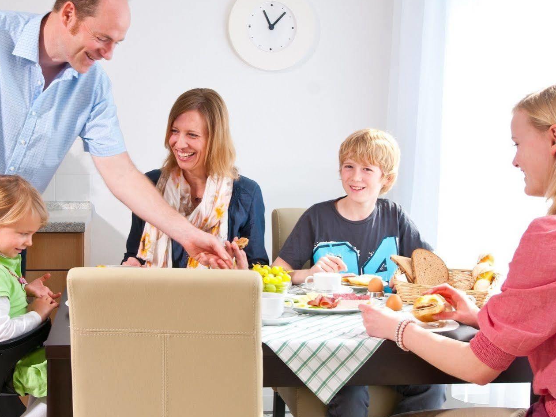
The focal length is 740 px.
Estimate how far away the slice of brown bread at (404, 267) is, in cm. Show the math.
Opposite edges: (393, 254), (415, 282)
Actual size ≈ 9.1 cm
Size in pixels = √((415 − 393)² + (282 − 254)²) = 36 px
Distance = focal length × actual size ÷ size in pixels = 740 × 9.1 ÷ 36 = 187.1 cm
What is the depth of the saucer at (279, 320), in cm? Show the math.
Opposite edges: (262, 325), (297, 313)
Actual size ≈ 7.8 cm
Size in pixels = √((297 − 262)² + (325 − 313)²) = 37 px
Distance = focal length × actual size ÷ size in pixels = 740 × 7.8 ÷ 37 = 156.0 cm
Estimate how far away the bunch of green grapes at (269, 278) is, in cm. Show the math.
Opposite edges: (252, 267), (290, 283)
Actual size ≈ 10.2 cm
Size in pixels = √((290 − 252)² + (283 − 267)²) = 41 px
Distance = focal length × actual size ÷ size in pixels = 740 × 10.2 ÷ 41 = 184.1 cm
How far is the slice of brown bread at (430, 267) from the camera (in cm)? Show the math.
Opposite edges: (412, 270), (448, 270)
Actual size ≈ 9.2 cm
Size in pixels = 448 − 412 = 36 px
Distance = focal length × actual size ÷ size in pixels = 740 × 9.2 ÷ 36 = 189.1 cm
